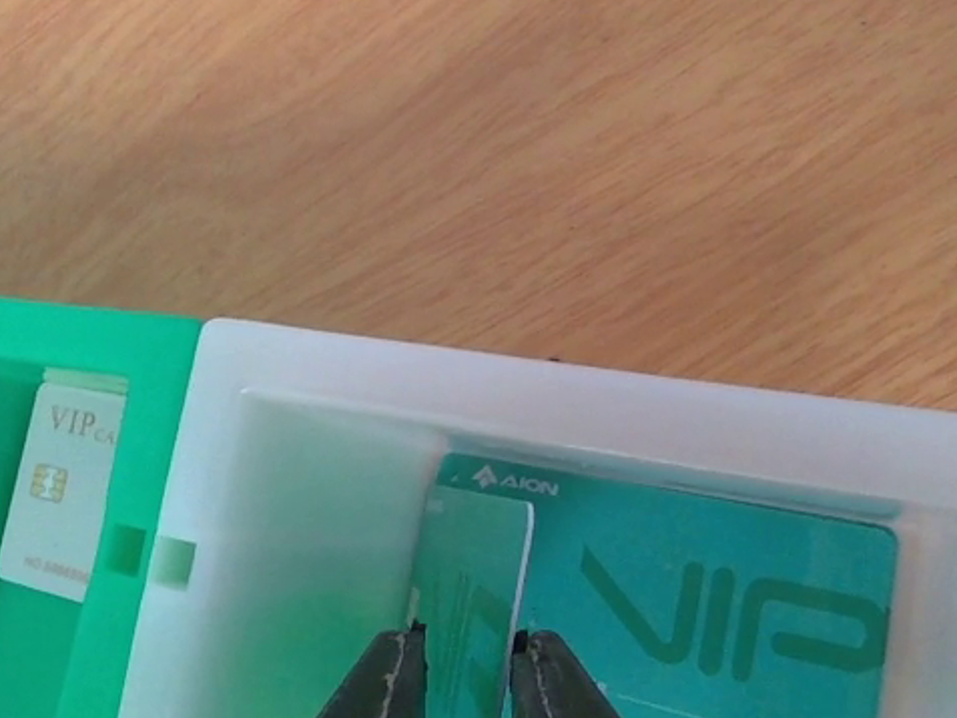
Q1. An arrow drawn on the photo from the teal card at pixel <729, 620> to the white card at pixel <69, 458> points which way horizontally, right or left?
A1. Left

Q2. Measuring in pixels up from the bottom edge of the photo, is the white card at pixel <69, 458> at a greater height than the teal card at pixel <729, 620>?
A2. Yes

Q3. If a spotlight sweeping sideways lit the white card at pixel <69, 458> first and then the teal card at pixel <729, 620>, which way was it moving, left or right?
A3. Right

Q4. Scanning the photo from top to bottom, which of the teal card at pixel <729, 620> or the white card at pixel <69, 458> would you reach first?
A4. The white card

